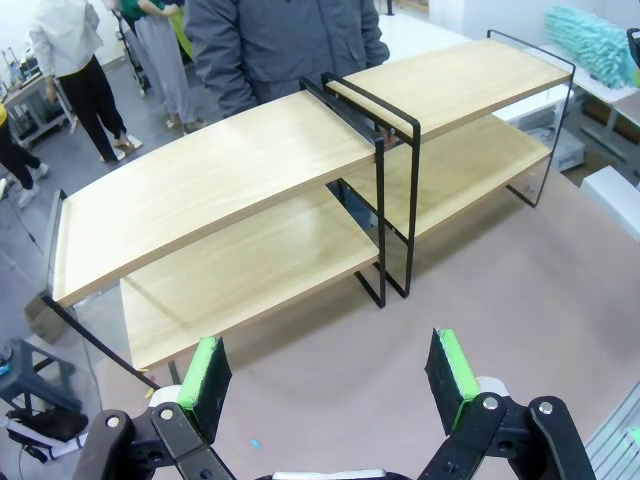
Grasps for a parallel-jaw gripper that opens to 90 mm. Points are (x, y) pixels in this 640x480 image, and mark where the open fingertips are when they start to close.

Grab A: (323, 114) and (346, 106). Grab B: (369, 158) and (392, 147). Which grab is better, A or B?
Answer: A

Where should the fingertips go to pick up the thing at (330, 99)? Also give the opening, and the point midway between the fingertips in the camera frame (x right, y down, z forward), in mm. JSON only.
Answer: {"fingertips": [[316, 111], [346, 102]], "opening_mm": 42, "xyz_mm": [16, -182, 454]}

